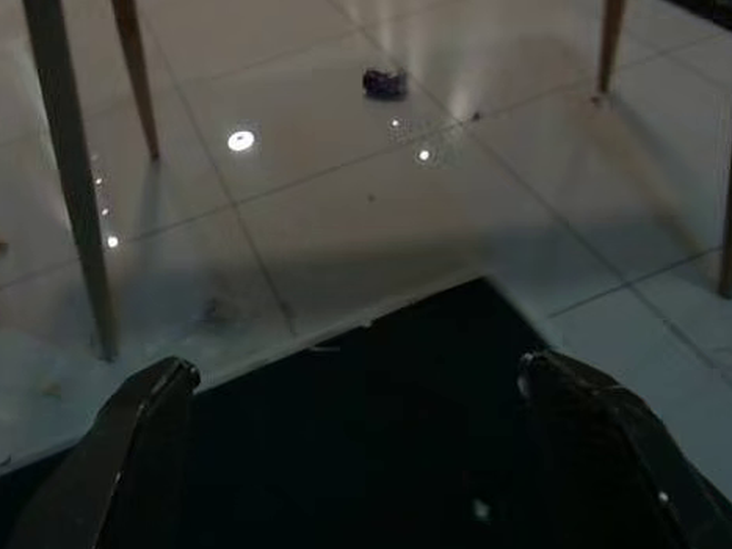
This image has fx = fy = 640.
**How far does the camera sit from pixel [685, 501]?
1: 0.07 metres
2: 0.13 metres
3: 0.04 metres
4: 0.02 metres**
1

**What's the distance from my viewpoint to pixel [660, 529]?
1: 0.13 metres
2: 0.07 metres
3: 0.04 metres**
2

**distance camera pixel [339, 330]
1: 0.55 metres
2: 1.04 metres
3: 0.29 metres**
2

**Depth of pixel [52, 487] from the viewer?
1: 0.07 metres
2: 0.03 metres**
1

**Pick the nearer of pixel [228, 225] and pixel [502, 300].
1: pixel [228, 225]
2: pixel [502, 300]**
2

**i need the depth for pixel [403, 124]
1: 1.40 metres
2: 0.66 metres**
1

